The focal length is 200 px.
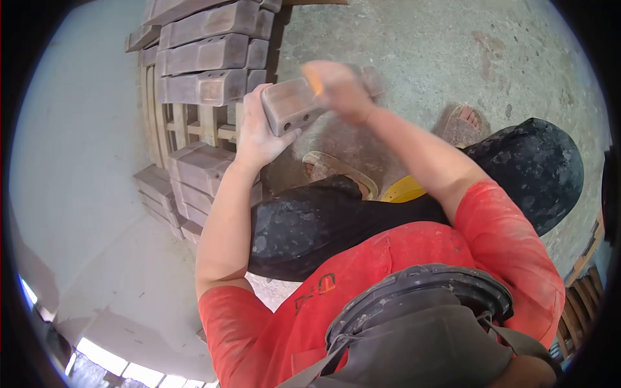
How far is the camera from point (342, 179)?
20.84 inches

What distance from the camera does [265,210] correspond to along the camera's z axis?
337 mm

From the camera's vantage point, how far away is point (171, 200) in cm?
64.6

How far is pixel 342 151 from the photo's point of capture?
58.5cm

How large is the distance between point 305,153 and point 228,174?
0.372m

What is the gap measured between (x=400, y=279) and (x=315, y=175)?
51.3 centimetres

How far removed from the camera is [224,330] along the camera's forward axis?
17.9 cm

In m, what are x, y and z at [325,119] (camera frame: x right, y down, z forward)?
(0.033, -0.221, 0.552)

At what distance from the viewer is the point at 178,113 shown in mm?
593

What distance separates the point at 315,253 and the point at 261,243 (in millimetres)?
95

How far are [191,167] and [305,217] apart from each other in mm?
375

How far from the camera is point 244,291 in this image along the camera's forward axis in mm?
249

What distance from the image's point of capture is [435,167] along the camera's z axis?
0.262m

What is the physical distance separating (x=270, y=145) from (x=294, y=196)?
0.131 metres

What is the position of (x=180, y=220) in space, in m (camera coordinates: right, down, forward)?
(-0.554, 0.101, 0.681)

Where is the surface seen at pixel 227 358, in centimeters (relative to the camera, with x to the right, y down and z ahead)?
(-9.8, 18.4, 15.1)

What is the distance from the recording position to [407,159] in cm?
30.3
